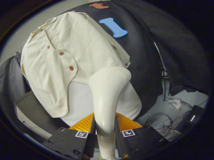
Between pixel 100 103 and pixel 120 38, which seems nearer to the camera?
pixel 100 103

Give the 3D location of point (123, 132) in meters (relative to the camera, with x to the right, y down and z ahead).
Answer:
(0.019, 0.067, 0.059)

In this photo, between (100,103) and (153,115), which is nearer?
(100,103)

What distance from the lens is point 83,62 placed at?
0.718 feet

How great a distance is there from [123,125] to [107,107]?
42mm

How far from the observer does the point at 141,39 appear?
18.90 inches

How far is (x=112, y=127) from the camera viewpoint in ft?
0.30

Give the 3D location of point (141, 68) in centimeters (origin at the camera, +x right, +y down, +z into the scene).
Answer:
(28.6, -11.3, 55.0)

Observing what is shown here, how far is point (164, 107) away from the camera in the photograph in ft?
2.62

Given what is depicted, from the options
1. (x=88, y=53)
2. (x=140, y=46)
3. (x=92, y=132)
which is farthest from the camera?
(x=140, y=46)

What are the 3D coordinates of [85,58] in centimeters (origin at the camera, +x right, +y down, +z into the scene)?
(-6.7, -7.9, 21.5)

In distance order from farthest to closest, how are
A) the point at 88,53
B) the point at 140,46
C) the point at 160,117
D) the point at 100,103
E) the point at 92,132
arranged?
1. the point at 160,117
2. the point at 140,46
3. the point at 88,53
4. the point at 100,103
5. the point at 92,132

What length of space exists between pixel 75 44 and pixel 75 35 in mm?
43

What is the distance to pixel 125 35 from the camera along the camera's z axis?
500 mm

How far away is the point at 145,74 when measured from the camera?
0.57 meters

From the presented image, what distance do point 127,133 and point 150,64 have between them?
2.174 ft

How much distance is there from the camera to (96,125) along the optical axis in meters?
0.10

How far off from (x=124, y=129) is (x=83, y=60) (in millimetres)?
229

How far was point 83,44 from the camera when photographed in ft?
0.68

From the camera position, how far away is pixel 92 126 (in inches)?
3.34

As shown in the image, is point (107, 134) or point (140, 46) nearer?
point (107, 134)

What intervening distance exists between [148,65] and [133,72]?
165 millimetres

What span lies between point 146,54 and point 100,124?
2.089 feet
